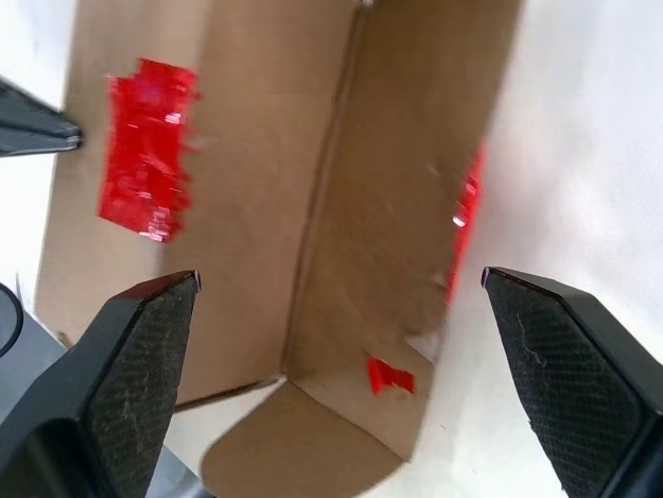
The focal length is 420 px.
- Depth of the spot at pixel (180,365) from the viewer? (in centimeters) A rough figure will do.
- 9 cm, roughly.
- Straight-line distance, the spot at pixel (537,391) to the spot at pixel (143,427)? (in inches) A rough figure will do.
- About 3 in, straight-line.
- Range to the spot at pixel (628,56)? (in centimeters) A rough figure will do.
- I'd say 12 cm.
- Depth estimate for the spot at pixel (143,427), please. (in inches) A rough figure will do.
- I'd say 3 in.
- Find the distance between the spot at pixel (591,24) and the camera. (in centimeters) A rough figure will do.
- Depth: 12 cm.
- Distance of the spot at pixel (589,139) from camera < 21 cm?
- yes
